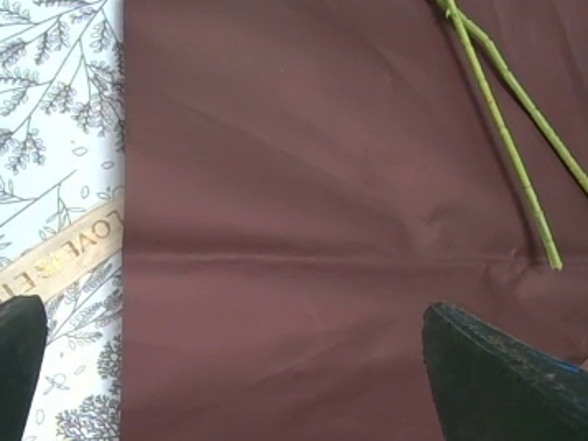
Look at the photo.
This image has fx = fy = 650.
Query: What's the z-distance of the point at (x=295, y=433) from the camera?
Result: 345 mm or so.
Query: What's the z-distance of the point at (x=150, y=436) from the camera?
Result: 316 mm or so.
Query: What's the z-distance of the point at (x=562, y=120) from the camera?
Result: 424 mm or so.
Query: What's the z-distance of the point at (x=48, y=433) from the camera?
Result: 303 mm or so.
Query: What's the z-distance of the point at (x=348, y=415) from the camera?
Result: 357 mm or so.
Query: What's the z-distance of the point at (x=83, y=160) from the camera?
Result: 318 mm or so.
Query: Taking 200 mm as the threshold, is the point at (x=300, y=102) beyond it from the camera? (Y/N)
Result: Y
